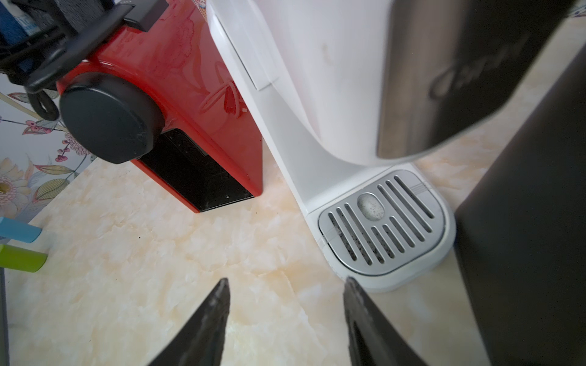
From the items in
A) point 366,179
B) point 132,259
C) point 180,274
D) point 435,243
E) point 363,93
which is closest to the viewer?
point 363,93

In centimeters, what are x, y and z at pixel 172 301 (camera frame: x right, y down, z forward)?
(-13.3, 13.8, 24.0)

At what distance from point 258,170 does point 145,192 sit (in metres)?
0.23

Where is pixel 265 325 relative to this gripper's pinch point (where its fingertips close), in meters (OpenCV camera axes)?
(-0.020, 0.081, 0.098)

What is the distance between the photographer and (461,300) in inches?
6.20

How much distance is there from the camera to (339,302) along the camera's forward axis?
18.3cm

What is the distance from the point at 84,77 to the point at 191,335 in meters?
0.17

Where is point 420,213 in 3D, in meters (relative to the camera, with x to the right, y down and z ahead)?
(0.116, 0.031, 0.177)

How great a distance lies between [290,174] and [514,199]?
0.14 m

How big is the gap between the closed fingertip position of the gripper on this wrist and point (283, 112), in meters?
0.10

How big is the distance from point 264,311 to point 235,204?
13.1 cm

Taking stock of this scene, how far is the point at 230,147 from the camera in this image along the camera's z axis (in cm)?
23.9

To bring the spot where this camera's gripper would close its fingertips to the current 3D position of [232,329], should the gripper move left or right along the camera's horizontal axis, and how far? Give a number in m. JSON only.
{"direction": "left", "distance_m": 0.053}

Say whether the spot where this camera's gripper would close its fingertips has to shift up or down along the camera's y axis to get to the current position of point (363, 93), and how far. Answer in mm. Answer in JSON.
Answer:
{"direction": "up", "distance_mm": 69}

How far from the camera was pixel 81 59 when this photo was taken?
129 mm

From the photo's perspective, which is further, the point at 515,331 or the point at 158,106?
the point at 158,106

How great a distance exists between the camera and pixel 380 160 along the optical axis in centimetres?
6.5

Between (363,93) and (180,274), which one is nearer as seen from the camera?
(363,93)

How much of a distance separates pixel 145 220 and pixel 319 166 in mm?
307

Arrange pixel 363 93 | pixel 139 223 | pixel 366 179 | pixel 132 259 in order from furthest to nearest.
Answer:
pixel 139 223 > pixel 132 259 > pixel 366 179 > pixel 363 93

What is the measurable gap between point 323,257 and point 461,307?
11.1 centimetres

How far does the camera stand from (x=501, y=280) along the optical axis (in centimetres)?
12.3

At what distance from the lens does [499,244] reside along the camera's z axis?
12.3cm

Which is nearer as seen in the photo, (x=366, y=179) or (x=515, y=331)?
(x=515, y=331)

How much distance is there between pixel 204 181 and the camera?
31.5cm

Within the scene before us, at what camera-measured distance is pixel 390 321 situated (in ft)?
0.54

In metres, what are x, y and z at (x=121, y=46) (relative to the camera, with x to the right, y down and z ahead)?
(-0.124, -0.090, 0.153)
